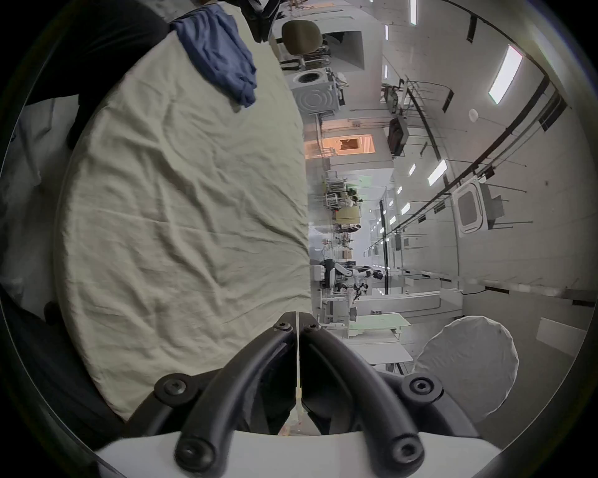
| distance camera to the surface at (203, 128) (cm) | 26.7 |
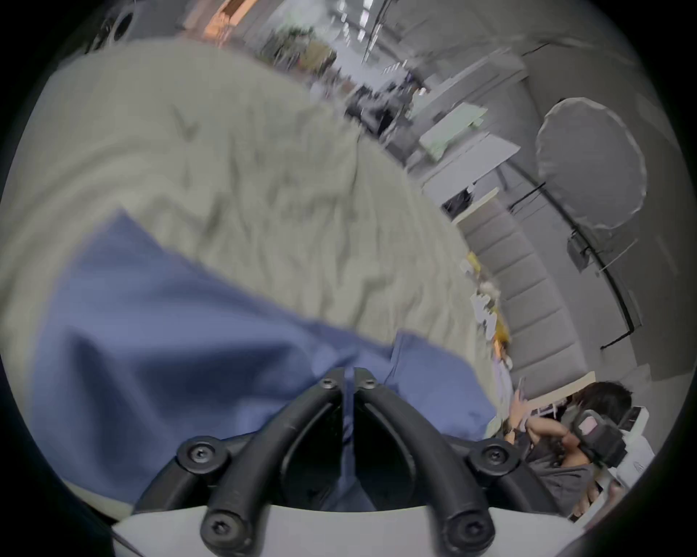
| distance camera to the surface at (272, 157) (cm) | 23.0 |
